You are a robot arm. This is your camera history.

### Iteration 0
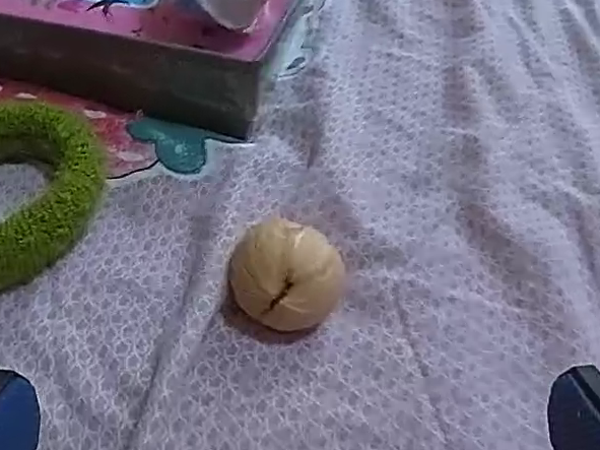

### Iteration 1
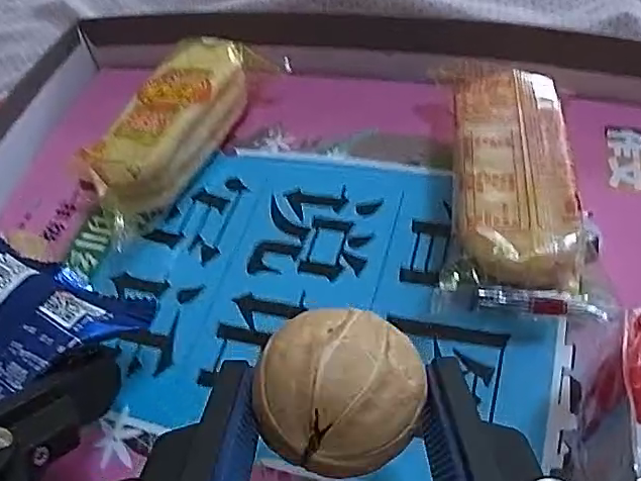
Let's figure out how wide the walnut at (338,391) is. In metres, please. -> Around 0.03 meters
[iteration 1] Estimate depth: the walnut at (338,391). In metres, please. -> Around 0.10 meters
